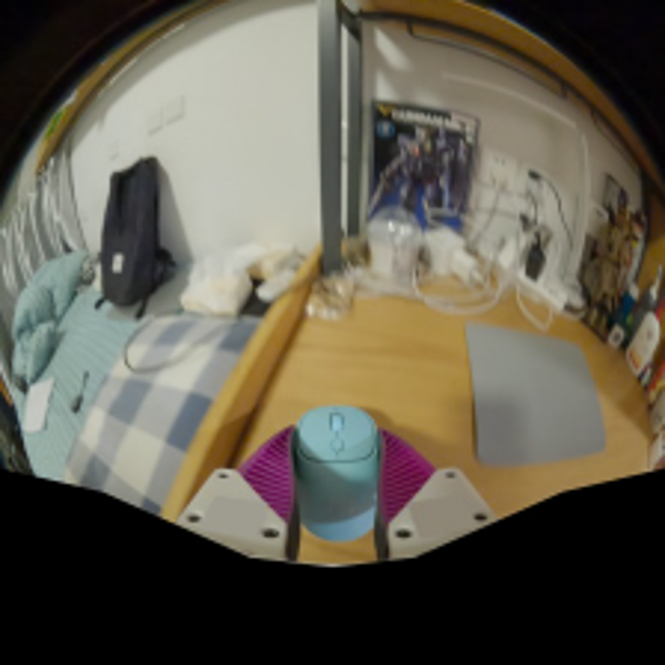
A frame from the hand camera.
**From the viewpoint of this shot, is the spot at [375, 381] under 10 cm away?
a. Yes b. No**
b. No

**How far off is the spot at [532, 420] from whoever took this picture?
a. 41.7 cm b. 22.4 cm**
b. 22.4 cm

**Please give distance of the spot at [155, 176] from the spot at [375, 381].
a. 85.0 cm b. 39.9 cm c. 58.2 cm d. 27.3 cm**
a. 85.0 cm

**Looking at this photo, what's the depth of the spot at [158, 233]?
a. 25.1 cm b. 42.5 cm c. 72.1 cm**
c. 72.1 cm

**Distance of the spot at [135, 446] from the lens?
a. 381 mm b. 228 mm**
b. 228 mm

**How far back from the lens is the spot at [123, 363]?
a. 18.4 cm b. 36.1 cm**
b. 36.1 cm

